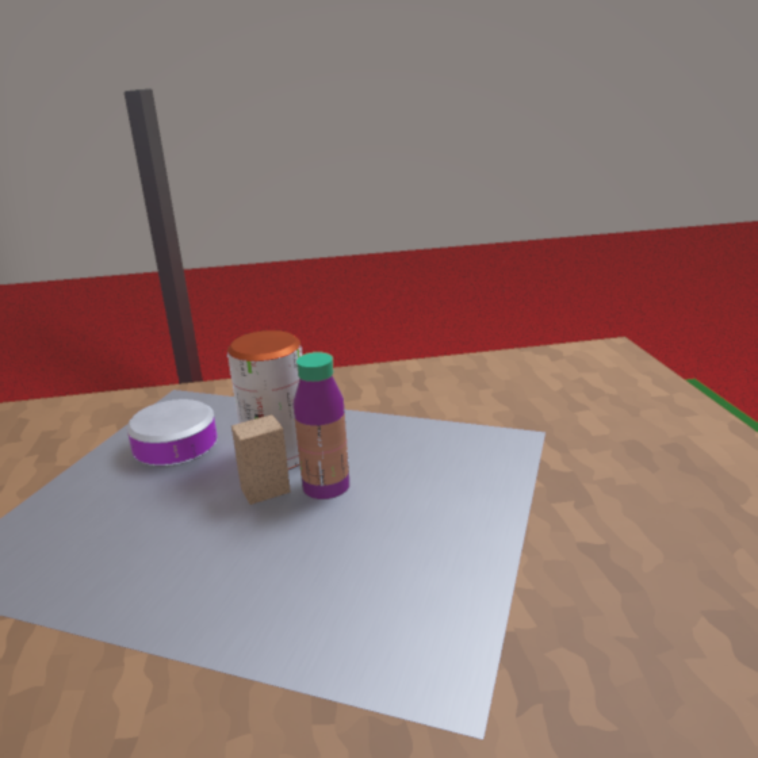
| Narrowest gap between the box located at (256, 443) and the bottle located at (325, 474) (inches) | 0.4 |
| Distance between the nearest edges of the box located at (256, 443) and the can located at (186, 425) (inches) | 2.9 |
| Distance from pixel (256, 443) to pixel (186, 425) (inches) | 4.8 |
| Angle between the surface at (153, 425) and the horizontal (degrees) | 0 |
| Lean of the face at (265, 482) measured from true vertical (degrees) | 0 |
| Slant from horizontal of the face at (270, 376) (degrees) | 90 |
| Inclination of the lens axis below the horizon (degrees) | 25 |
